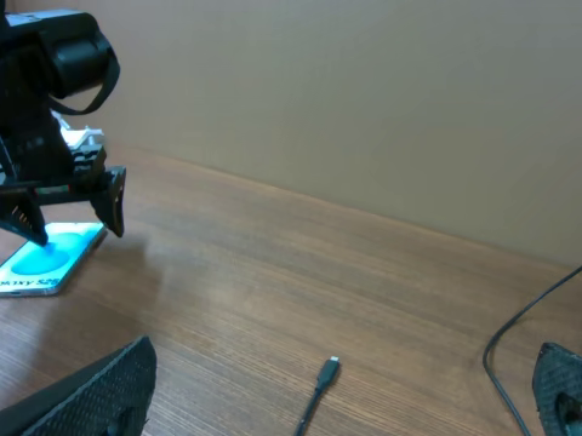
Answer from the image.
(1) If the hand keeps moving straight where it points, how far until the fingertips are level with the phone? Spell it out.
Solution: Twenty-six centimetres.
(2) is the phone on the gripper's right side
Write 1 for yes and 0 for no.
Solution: 0
